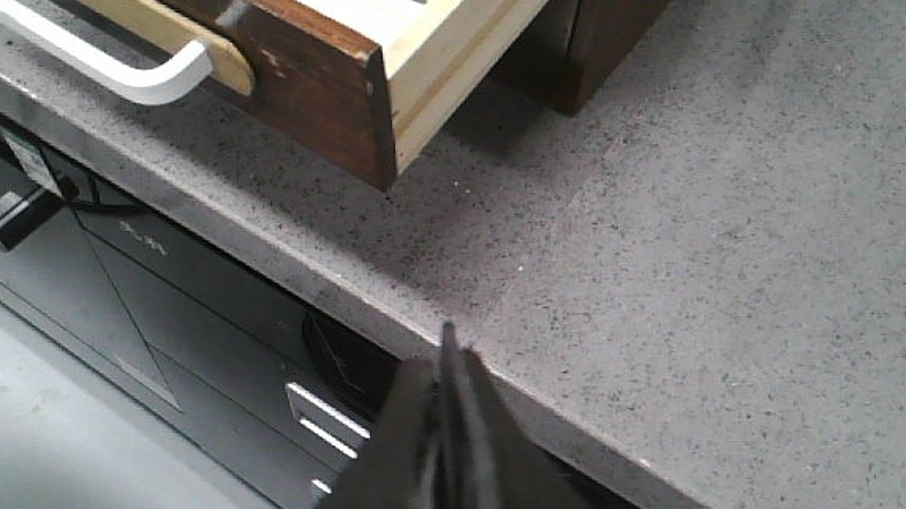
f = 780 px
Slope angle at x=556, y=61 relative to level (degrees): 89
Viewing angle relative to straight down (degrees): 33
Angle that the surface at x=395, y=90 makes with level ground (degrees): 90
